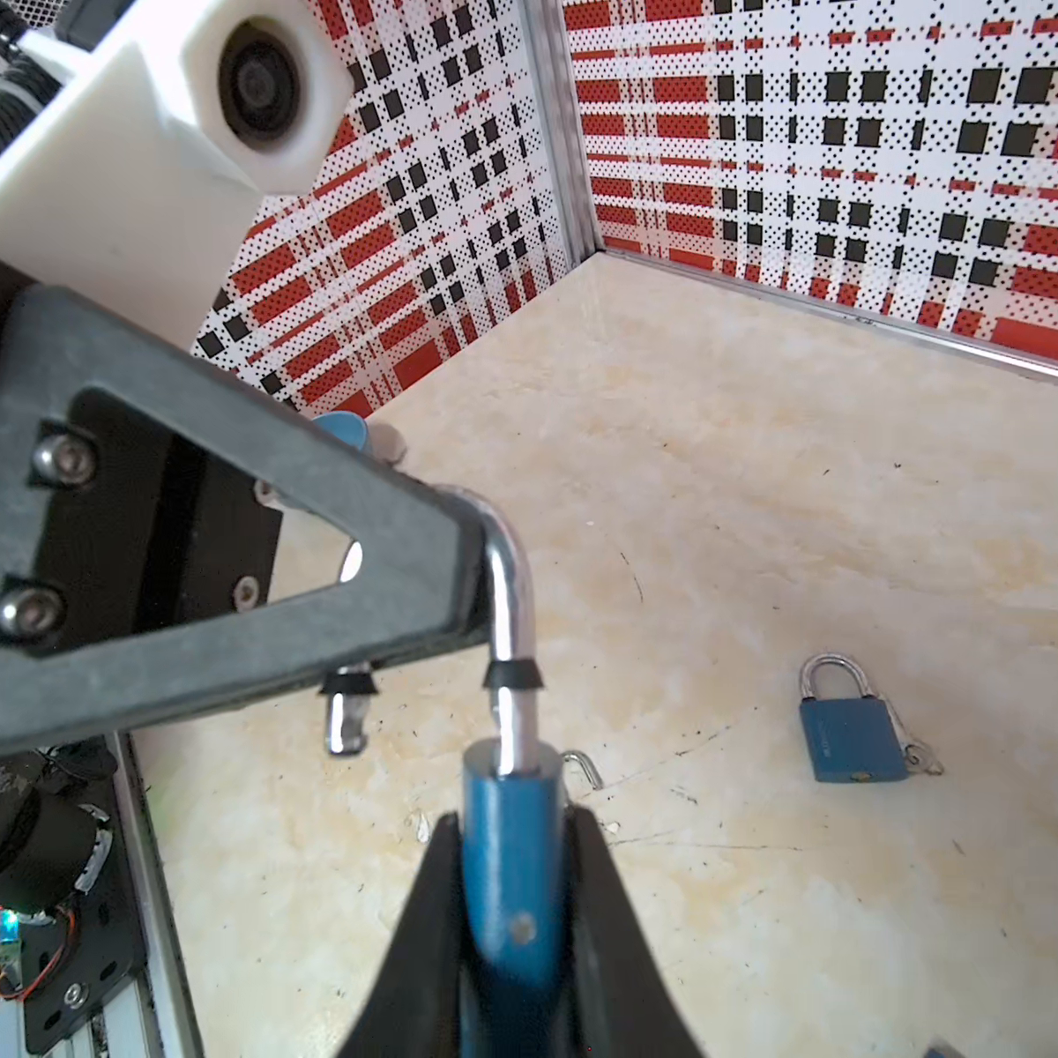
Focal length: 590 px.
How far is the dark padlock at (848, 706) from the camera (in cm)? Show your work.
Real size ≈ 7.2 cm
Edges: (836, 654), (867, 781)
Apparent size = √((867 − 836)² + (781 − 654)²) = 131 px
Distance from the camera = focal length × real size ÷ apparent size = 590 × 7.2 ÷ 131 = 32.4 cm
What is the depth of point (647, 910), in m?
0.313
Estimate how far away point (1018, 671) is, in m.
0.334
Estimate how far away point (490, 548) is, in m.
0.080
